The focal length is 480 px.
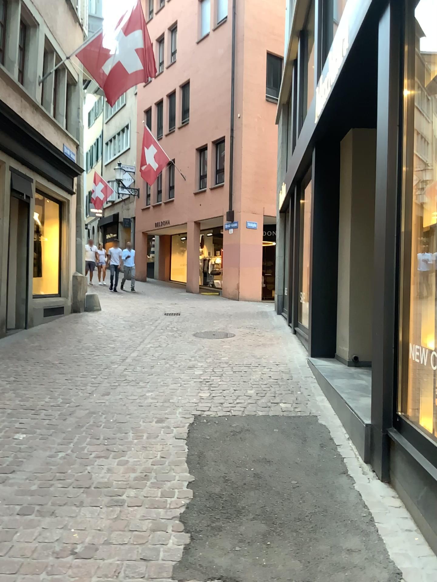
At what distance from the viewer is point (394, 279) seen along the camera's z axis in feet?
9.20

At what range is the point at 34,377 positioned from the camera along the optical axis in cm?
496

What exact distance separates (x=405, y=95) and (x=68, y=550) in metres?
2.93

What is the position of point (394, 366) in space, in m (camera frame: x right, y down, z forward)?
(1.01, 0.47, 2.78)

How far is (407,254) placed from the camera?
277 cm

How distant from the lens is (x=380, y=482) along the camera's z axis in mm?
2711

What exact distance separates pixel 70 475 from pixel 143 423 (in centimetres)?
94

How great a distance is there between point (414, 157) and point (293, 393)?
2509mm

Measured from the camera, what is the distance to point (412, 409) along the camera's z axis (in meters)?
2.71

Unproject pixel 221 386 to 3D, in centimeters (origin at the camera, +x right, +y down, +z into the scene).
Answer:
(3, 100, 475)

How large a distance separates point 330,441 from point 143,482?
53.1 inches

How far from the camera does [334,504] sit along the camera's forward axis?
2.49 metres

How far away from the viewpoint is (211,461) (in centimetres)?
304

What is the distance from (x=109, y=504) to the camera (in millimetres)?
2494

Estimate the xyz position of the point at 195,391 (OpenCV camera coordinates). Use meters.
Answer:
(-0.21, 1.01, 4.60)

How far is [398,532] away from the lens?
2.24 metres

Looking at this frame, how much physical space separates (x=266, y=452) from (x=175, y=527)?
1.03 metres
